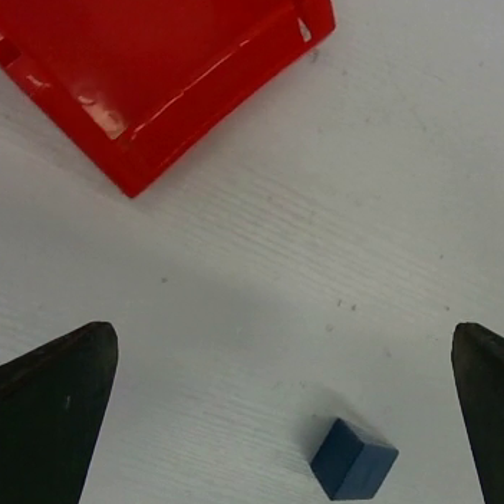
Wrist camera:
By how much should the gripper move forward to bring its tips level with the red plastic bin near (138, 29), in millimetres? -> 169 mm
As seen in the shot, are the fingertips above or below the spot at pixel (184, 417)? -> above
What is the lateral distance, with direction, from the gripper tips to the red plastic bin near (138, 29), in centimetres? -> left by 6.8 cm
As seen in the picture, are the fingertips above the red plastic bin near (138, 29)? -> no
